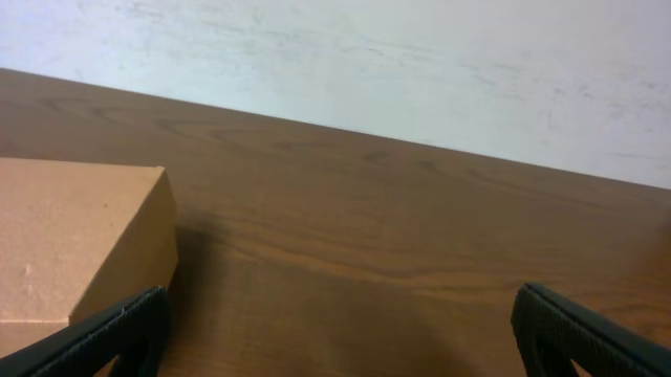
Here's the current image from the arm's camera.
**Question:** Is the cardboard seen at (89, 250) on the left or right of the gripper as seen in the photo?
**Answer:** left

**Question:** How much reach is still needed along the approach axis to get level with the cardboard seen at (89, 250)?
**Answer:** 7.1 cm

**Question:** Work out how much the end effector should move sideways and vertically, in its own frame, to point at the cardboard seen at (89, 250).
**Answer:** left: 12.5 cm, down: 3.1 cm

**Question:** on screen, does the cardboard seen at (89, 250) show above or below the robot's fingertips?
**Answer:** above

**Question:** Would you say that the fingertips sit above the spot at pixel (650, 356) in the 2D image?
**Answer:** yes

